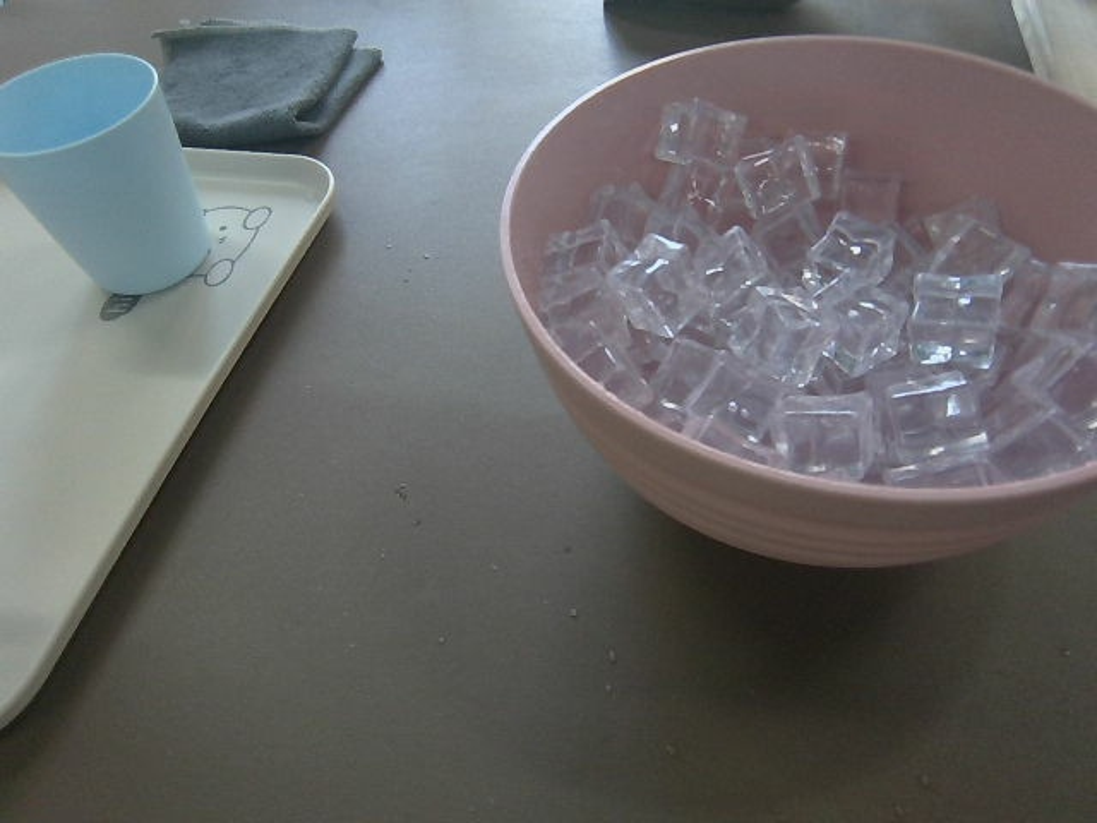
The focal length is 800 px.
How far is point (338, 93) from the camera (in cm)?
47.3
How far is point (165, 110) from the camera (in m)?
0.342
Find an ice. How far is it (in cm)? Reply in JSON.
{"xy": [825, 436], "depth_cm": 21.7}
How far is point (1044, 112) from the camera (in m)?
0.253
